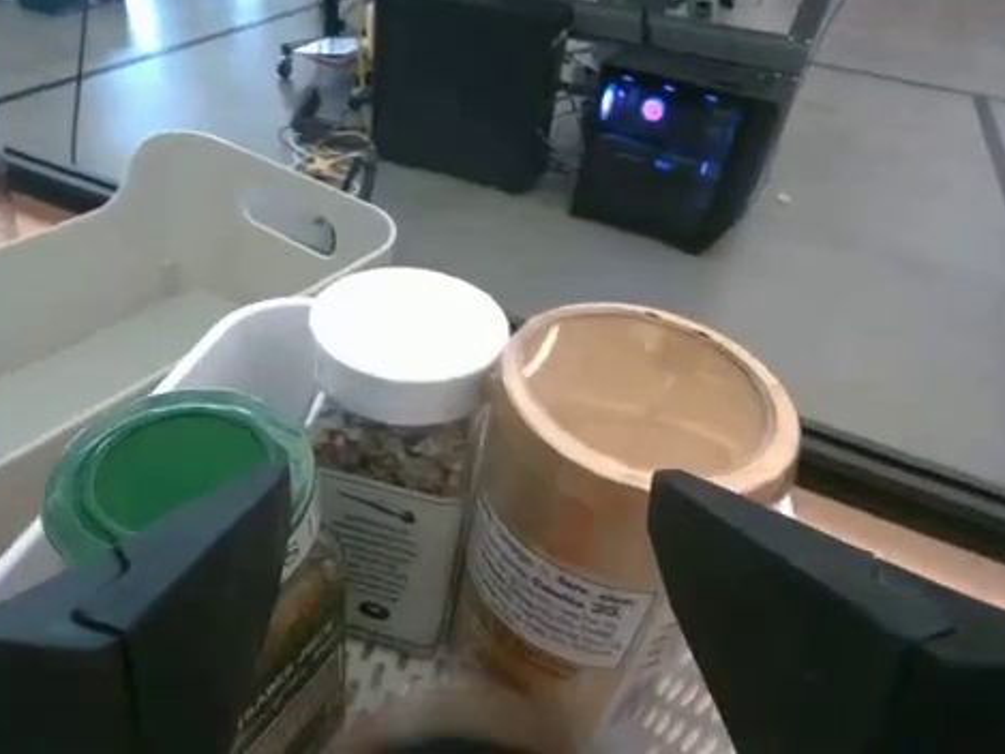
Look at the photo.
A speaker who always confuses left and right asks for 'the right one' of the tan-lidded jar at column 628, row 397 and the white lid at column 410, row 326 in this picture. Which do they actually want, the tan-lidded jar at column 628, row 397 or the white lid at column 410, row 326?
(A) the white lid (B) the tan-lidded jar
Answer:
(A) the white lid
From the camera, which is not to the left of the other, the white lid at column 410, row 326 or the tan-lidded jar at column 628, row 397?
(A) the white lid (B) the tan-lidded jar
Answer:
(B) the tan-lidded jar
